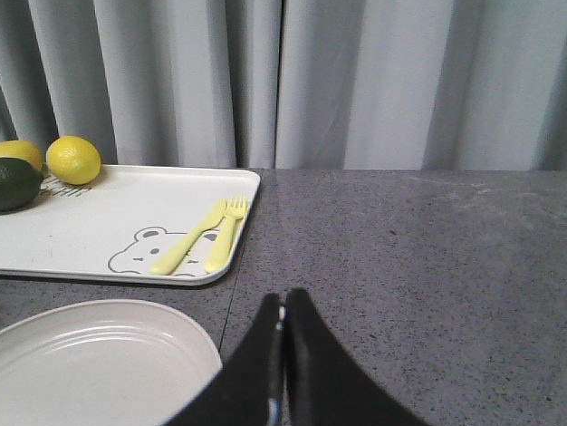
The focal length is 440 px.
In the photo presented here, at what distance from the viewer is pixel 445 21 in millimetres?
584

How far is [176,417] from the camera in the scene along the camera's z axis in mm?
66

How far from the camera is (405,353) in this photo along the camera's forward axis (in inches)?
13.90

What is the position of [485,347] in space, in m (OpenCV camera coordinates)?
(0.160, 0.106, 0.360)

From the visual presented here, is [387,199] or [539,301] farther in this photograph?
[387,199]

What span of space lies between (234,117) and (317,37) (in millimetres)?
170

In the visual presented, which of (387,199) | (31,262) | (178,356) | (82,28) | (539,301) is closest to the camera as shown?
(178,356)

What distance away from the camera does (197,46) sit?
24.10 inches

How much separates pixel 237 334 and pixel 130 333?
0.085 m

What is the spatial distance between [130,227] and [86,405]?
0.799 feet

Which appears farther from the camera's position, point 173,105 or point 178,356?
point 173,105

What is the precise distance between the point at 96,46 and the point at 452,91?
0.524 metres

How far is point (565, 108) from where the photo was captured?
0.651 metres

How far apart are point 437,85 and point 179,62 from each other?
1.204ft

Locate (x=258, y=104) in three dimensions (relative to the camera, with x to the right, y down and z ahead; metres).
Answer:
(-0.037, -0.159, 0.651)

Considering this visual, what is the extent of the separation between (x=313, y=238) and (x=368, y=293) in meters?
0.107

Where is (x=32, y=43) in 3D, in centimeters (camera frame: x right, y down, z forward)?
(-37.5, -25.2, 66.3)

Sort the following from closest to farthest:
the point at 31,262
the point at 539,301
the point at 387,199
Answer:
1. the point at 539,301
2. the point at 31,262
3. the point at 387,199

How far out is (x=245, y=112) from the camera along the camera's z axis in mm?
673

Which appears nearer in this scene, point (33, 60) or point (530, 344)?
point (530, 344)

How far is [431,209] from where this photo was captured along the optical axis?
1.866 feet

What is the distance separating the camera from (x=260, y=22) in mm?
592

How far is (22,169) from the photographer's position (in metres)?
0.548
